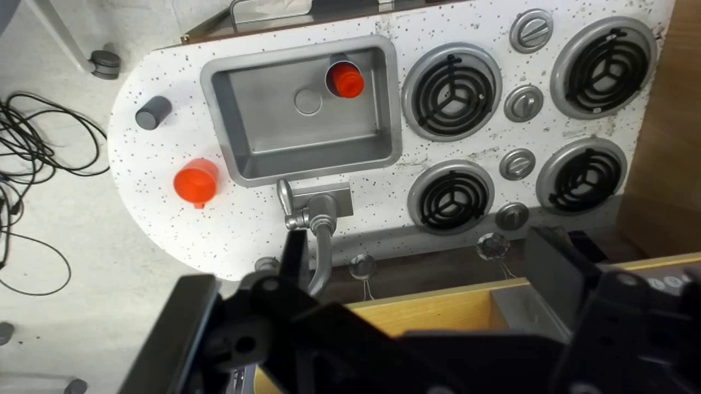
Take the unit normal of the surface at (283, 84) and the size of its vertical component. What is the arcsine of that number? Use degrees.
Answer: 87
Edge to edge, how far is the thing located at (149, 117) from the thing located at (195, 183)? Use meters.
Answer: 0.065
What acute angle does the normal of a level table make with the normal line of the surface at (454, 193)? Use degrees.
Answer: 1
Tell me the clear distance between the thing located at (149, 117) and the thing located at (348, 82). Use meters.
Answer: 0.204
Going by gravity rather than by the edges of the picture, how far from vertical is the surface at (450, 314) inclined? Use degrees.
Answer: 79
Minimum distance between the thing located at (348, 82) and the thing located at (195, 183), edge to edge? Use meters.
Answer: 0.198
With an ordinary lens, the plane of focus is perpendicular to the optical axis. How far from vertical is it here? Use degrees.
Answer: 60
